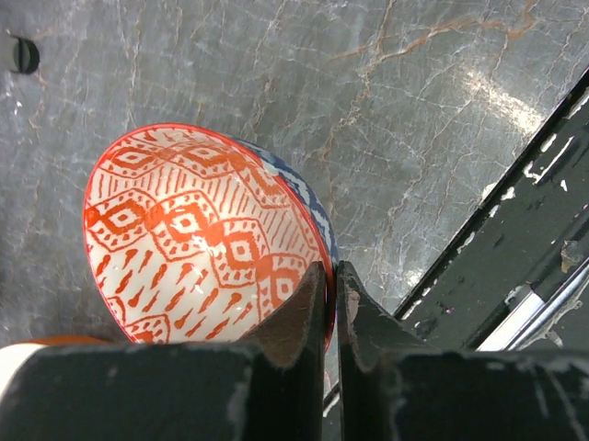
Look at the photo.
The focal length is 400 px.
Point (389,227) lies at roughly 9.2 inches from the camera.
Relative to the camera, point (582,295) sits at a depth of 8.1 inches.
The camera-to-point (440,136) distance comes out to 8.5 inches.
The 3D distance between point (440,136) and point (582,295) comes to 4.7 inches.
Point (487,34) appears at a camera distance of 7.8 inches.
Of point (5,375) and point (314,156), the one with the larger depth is point (5,375).
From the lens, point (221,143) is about 6.2 inches away.
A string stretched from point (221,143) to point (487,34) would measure 6.0 inches.
